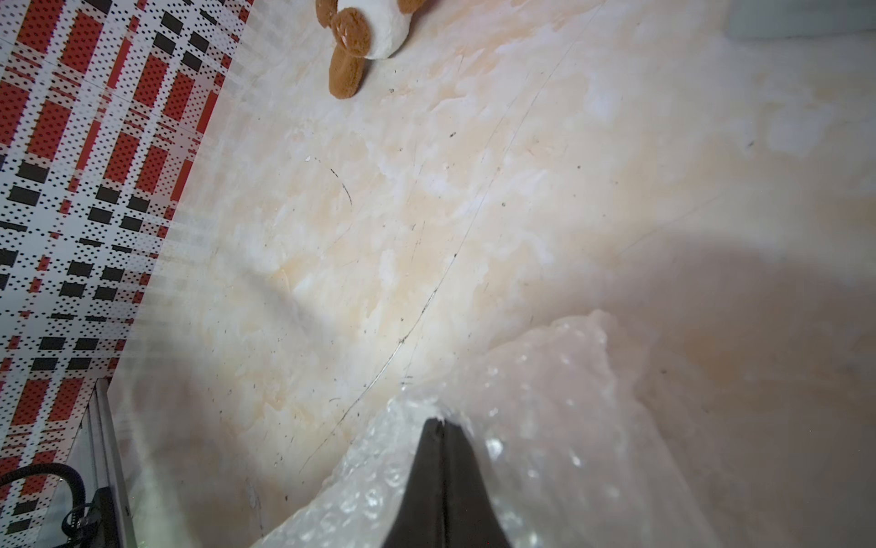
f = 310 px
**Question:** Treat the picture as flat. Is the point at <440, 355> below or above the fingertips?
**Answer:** In the picture, the point at <440, 355> is above the fingertips.

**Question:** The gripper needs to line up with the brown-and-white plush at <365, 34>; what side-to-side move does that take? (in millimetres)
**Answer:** Approximately 52 millimeters to the left.

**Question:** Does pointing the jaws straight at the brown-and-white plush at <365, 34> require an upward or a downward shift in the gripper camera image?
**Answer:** That's a move up.

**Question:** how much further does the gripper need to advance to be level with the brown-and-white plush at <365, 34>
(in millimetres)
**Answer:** Looks like 188 millimeters.

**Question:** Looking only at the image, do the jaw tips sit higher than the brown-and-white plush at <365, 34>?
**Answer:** No.

